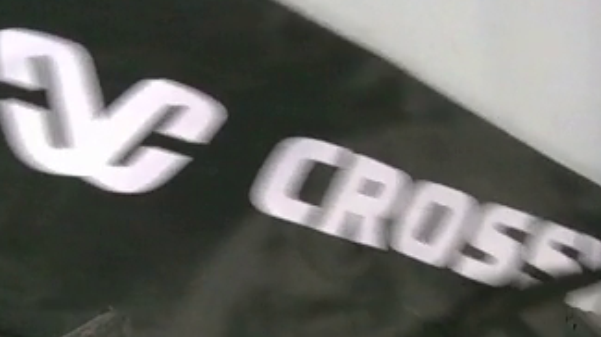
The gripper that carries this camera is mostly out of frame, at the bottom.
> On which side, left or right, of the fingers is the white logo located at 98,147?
left
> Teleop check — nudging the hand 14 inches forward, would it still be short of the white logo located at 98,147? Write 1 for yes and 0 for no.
0
